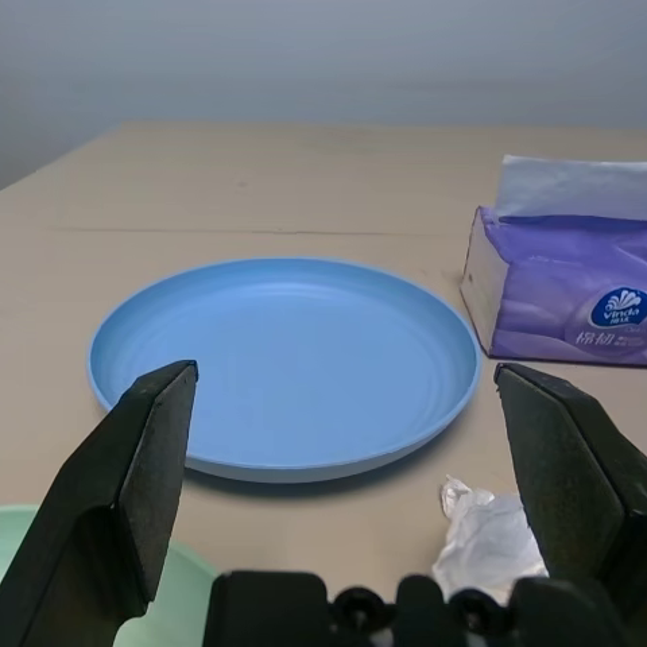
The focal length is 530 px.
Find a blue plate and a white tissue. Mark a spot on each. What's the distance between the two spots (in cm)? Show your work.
Blue plate: pixel (333, 364), depth ≈ 27.5 cm
White tissue: pixel (537, 188), depth ≈ 27.5 cm
Offset in the image plane ≈ 14.1 cm
Depth offset = 27.5 − 27.5 = 0.0 cm
Distance = √(offset in the image plane² + depth offset²) = √(14.1² + 0.0²) = 14.1 cm
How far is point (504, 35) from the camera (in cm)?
121.7
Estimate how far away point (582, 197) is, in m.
0.275
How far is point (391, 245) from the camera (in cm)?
43.7
